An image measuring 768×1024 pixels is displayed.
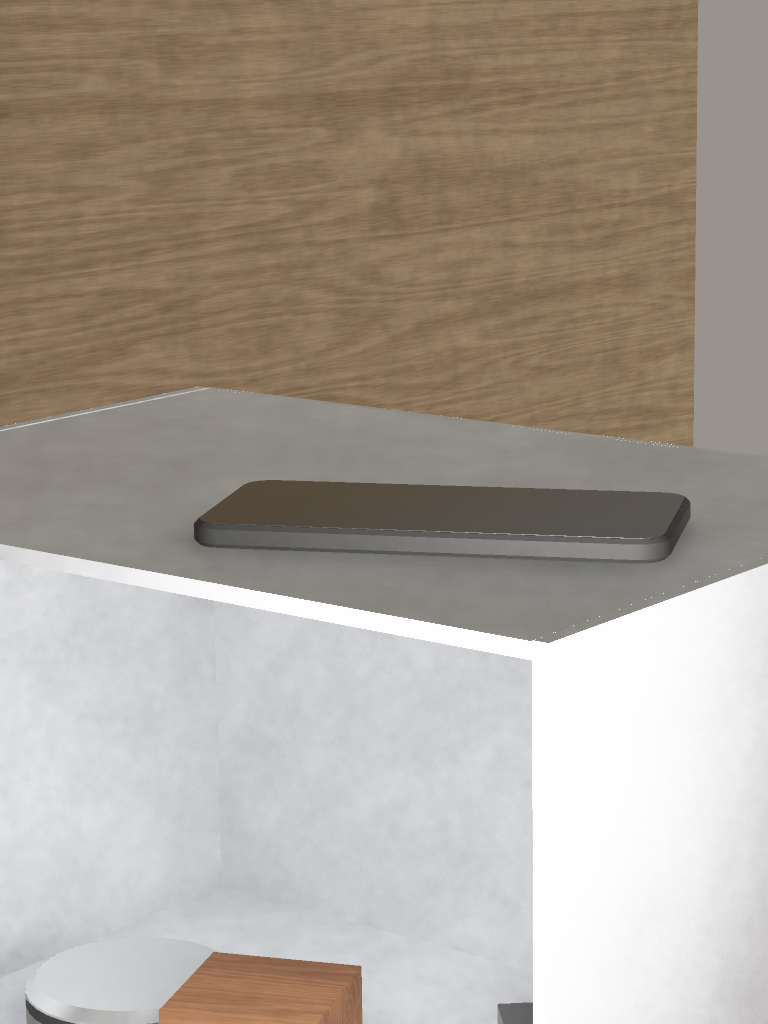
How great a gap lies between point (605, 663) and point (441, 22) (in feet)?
16.094

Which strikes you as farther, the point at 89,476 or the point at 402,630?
the point at 89,476

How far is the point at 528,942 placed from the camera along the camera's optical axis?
1.148m

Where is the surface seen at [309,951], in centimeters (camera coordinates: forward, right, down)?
(117.5, -3.2, 19.1)

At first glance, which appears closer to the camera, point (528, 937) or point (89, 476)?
point (89, 476)

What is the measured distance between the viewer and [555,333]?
598.7cm

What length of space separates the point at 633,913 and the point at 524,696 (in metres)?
0.309

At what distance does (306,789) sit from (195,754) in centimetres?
5.6

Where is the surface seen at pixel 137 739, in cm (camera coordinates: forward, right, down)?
(120.0, -10.9, 10.1)

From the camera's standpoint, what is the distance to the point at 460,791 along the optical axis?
3.795 ft

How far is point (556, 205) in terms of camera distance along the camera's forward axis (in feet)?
19.455

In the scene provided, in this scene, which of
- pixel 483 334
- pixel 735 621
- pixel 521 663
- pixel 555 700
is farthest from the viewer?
pixel 483 334

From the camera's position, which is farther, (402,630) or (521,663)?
(521,663)

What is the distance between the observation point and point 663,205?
244.41 inches

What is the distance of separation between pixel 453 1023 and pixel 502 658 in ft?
0.498

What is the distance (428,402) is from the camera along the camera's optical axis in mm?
5711

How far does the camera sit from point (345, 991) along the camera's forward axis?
98.3 cm

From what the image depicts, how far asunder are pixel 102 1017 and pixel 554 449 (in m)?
0.279

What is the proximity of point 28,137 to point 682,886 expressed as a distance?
413.5 cm

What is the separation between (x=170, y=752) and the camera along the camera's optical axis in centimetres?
121.8

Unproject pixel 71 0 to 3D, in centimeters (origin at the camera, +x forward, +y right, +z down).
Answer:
(486.4, -56.3, -92.1)

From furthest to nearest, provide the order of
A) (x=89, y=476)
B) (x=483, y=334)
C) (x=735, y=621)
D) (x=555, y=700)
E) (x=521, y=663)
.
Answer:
(x=483, y=334) → (x=521, y=663) → (x=89, y=476) → (x=735, y=621) → (x=555, y=700)

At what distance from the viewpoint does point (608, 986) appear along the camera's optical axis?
2.672ft
